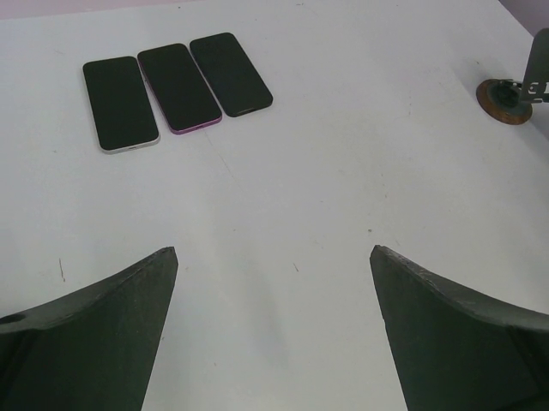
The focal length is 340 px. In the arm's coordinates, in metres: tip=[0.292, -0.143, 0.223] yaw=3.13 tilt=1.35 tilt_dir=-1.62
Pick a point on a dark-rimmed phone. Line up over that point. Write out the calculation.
Dark-rimmed phone: at (230, 75)
Going straight down, the gripper lands at: (246, 320)
Error right in the picture ≈ -0.034 m
Error up in the picture ≈ 0.330 m
Picture right, in the arm's axes = (cos(yaw), sin(yaw)) = (cos(3.13), sin(3.13)) = (-1.000, 0.012)
Picture up, in the arm's axes = (-sin(yaw), cos(yaw)) = (-0.012, -1.000)
Move = error right × picture right + error up × picture up = -0.034 × (-1.000, 0.012) + 0.330 × (-0.012, -1.000) = (0.030, -0.330) m
Target = tip + move = (0.292, -0.143) + (0.030, -0.330) = (0.322, -0.473) m
Distance to move = √(0.030² + (-0.330)²) = 0.331 m
Lined up already (within 0.02 m)? 0.331 ≥ 0.02, so no
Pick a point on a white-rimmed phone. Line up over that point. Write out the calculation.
White-rimmed phone: at (120, 103)
Going straight down, the gripper lands at: (246, 320)
Error right in the picture ≈ -0.168 m
Error up in the picture ≈ 0.258 m
Picture right, in the arm's axes = (cos(yaw), sin(yaw)) = (cos(3.13), sin(3.13)) = (-1.000, 0.012)
Picture up, in the arm's axes = (-sin(yaw), cos(yaw)) = (-0.012, -1.000)
Move = error right × picture right + error up × picture up = -0.168 × (-1.000, 0.012) + 0.258 × (-0.012, -1.000) = (0.165, -0.260) m
Target = tip + move = (0.292, -0.143) + (0.165, -0.260) = (0.457, -0.403) m
Distance to move = √(0.165² + (-0.260)²) = 0.308 m
Lined up already (within 0.02 m)? 0.308 ≥ 0.02, so no
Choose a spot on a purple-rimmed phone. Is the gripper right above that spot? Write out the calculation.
Purple-rimmed phone: at (178, 87)
Going straight down, the gripper lands at: (246, 320)
Error right in the picture ≈ -0.100 m
Error up in the picture ≈ 0.294 m
Picture right, in the arm's axes = (cos(yaw), sin(yaw)) = (cos(3.13), sin(3.13)) = (-1.000, 0.012)
Picture up, in the arm's axes = (-sin(yaw), cos(yaw)) = (-0.012, -1.000)
Move = error right × picture right + error up × picture up = -0.100 × (-1.000, 0.012) + 0.294 × (-0.012, -1.000) = (0.096, -0.295) m
Target = tip + move = (0.292, -0.143) + (0.096, -0.295) = (0.388, -0.438) m
Distance to move = √(0.096² + (-0.295)²) = 0.310 m
Lined up (within 0.02 m)? 0.310 ≥ 0.02, so no
